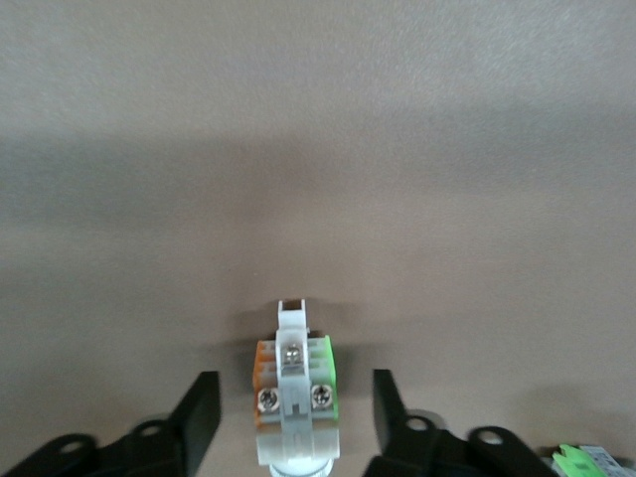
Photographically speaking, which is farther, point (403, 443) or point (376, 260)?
point (376, 260)

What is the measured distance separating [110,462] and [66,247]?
7.7cm

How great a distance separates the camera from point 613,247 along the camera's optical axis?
15.9cm

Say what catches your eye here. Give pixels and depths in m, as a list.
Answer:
- light red button (293, 393): 0.131 m

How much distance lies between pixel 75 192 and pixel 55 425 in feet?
0.349

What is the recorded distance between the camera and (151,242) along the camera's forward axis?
0.142 m

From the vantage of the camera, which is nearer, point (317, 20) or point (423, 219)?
point (317, 20)

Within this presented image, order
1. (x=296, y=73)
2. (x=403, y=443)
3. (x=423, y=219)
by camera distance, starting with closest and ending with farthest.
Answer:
1. (x=403, y=443)
2. (x=296, y=73)
3. (x=423, y=219)

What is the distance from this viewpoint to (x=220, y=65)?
12.4 centimetres

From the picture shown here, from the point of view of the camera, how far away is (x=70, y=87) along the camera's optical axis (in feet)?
0.403

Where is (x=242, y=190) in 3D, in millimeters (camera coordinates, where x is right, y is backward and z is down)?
(-28, -138, -19)

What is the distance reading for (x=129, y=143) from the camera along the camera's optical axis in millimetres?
130

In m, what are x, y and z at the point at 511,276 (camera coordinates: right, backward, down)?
(0.079, -0.160, 0.014)

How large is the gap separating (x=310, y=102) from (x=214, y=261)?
0.068 m

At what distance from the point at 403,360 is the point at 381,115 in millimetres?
104

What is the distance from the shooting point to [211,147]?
133mm

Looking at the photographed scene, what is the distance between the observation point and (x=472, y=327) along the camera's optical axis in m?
0.167

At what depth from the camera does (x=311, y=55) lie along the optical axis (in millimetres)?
125
